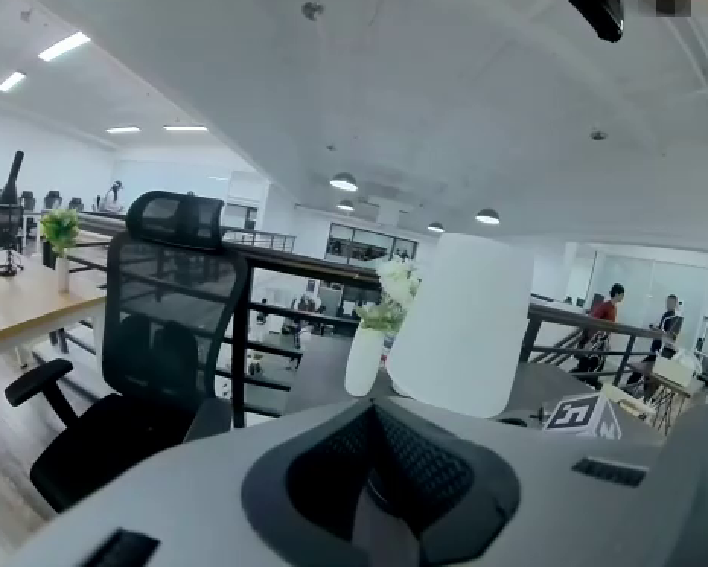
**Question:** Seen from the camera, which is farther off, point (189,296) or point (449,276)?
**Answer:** The more distant is point (189,296).

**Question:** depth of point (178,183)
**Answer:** Looks like 4.236 m.

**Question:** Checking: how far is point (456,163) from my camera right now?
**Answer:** Roughly 3.946 m.

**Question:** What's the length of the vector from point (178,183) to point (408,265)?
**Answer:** The distance is about 5.904 m.

